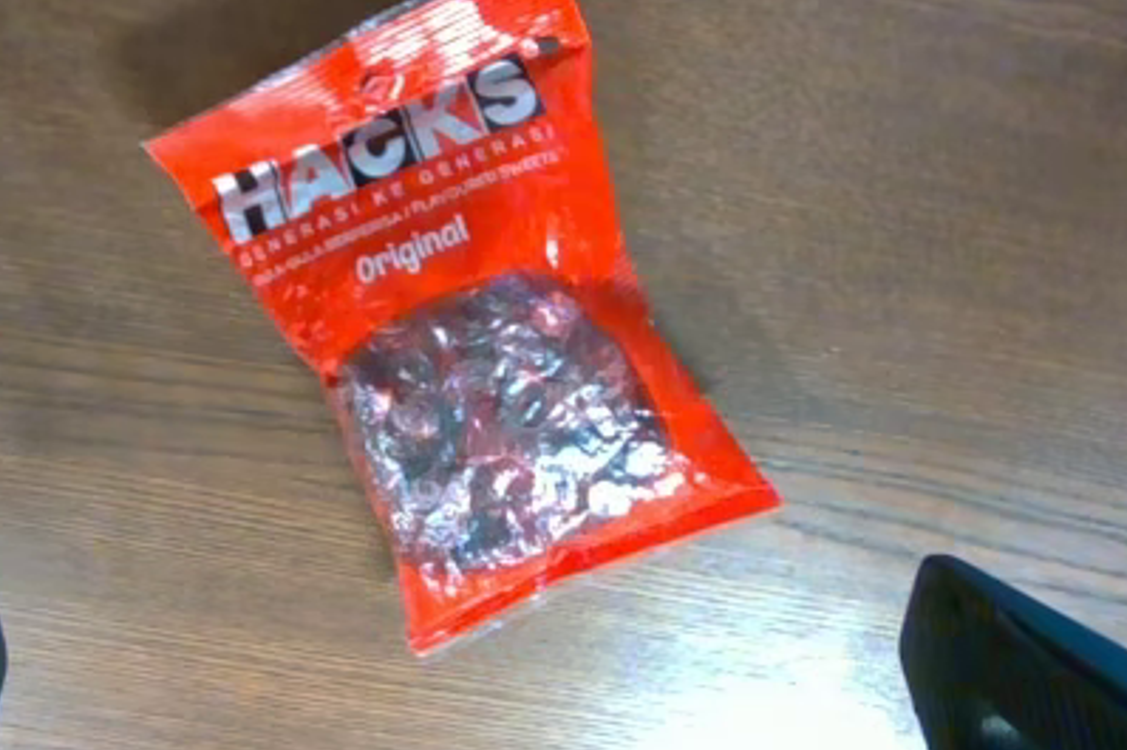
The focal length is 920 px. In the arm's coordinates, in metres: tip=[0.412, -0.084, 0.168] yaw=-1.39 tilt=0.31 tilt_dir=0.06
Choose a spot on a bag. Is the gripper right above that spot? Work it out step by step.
Bag: at (462, 406)
Where the gripper would land: (433, 339)
Error right in the image ≈ 0.008 m
Error up in the image ≈ -0.018 m
Image right, in the arm's axes = (cos(yaw), sin(yaw)) = (cos(-1.39), sin(-1.39)) = (0.180, -0.984)
Image up, in the arm's axes = (-sin(yaw), cos(yaw)) = (0.984, 0.180)
Move = error right * image right + error up * image up = 0.008 * (0.180, -0.984) + (-0.018) * (0.984, 0.180) = (-0.016, -0.011) m
Goal = tip + move = (0.412, -0.084) + (-0.016, -0.011) = (0.396, -0.095) m
Distance to move = sqrt((-0.016)^2 + (-0.011)^2) = 0.019 m
Lined up (within 0.02 m)? 0.019 < 0.02, so yes
